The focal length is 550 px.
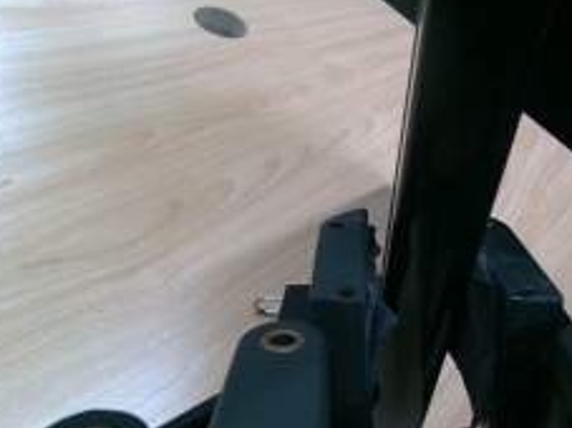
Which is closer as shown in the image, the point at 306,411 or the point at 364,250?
the point at 306,411

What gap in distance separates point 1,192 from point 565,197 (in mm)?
465

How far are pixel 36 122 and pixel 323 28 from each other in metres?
0.313

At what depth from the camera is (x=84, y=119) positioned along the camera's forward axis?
39.0 cm

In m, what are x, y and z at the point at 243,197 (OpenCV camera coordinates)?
(-0.028, -0.011, 0.382)

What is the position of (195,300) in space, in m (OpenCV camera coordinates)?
(-0.050, 0.050, 0.316)

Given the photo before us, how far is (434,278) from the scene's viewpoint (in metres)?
0.086

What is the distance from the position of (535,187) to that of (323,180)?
0.736 ft

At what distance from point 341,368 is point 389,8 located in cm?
64.9

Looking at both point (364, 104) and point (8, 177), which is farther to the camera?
point (364, 104)

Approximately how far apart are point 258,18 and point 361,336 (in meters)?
0.515

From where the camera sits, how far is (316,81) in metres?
0.506

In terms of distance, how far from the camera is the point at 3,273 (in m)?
0.297

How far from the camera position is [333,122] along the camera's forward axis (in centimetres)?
47.3

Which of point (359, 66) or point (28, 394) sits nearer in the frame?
point (28, 394)

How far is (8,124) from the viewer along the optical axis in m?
0.367

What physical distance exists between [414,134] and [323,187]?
33.5cm

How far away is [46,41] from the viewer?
0.434m

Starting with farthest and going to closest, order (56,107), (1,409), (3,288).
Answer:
(56,107) → (3,288) → (1,409)

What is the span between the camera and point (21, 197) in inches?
13.08

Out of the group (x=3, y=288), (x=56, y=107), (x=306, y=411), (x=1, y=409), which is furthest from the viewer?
(x=56, y=107)

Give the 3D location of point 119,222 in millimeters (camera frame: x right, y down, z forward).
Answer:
(-97, 6, 339)

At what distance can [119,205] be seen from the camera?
0.349m
